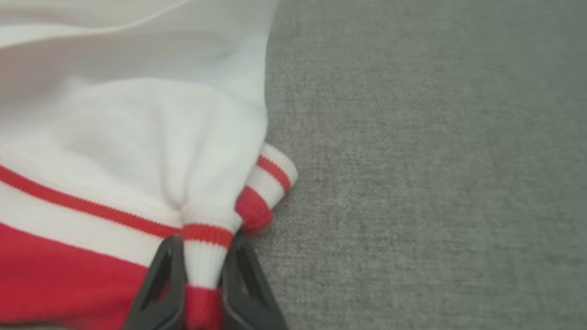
Input: Please tell me the depth of the spot at pixel (x=400, y=222) as seen from the camera. Tell me briefly.
Output: Somewhere near 11.6 cm.
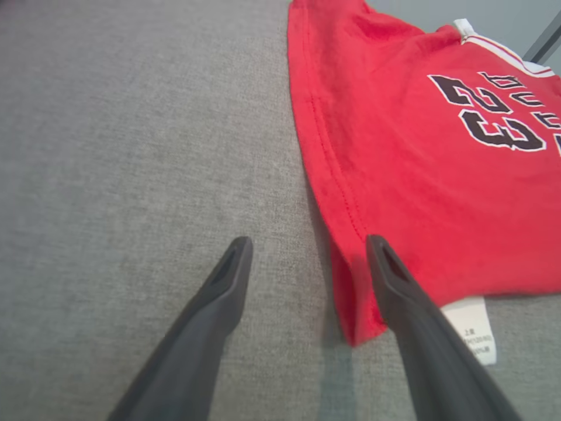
Input: Please tell me the depth of the spot at pixel (x=322, y=209) as seen from the camera. Tell me briefly.
Output: Somewhere near 13.3 cm.
